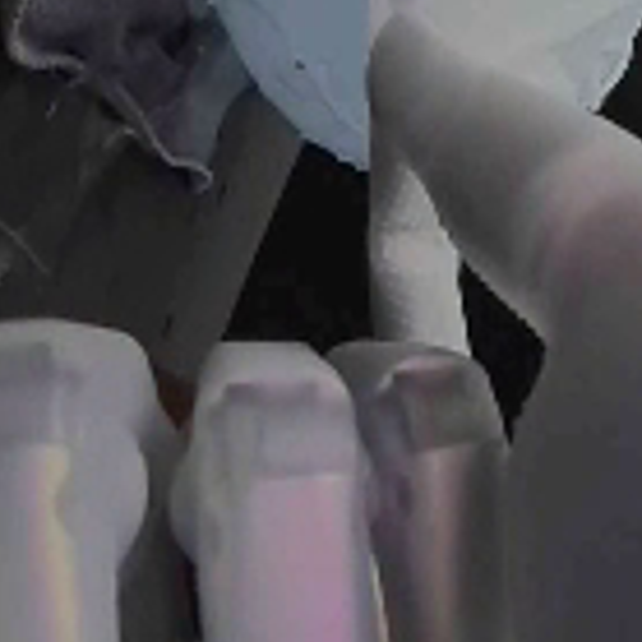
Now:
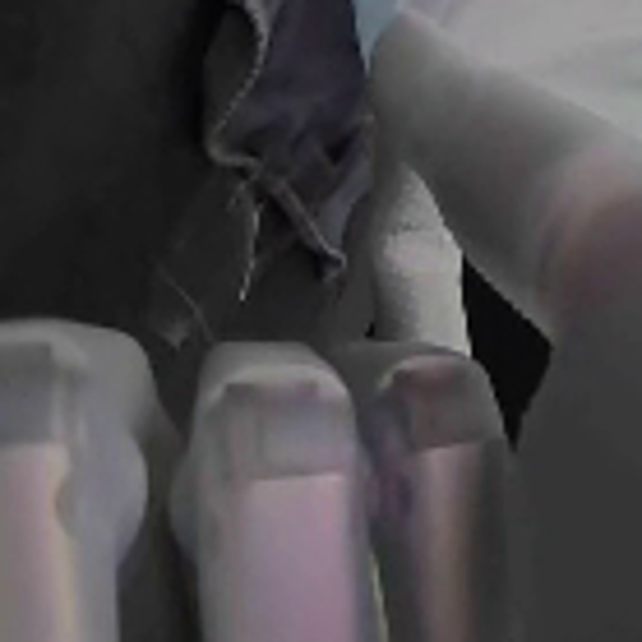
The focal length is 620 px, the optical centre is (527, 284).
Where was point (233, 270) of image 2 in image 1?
[60, 190]
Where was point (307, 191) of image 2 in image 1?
[144, 93]
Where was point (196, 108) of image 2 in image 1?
out of view
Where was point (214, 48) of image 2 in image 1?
out of view
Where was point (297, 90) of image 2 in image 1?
out of view
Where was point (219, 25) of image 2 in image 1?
out of view
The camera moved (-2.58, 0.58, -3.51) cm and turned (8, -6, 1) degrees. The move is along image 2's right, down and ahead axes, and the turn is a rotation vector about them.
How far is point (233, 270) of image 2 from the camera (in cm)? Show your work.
In image 1: (60, 190)
Lens distortion: too large to triangulate
Depth ≈ 23.4 cm
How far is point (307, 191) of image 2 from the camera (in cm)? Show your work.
In image 1: (144, 93)
Lens distortion: too large to triangulate
Depth ≈ 24.8 cm
